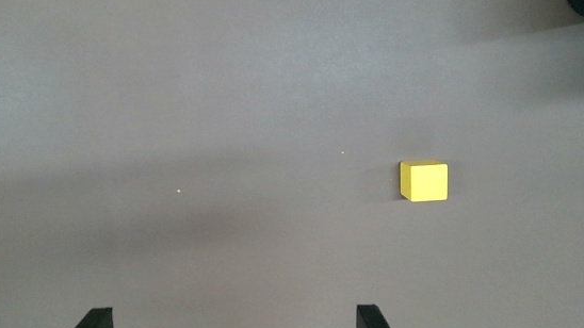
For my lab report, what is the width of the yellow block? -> Edge to edge, the yellow block spans 6.4 cm.
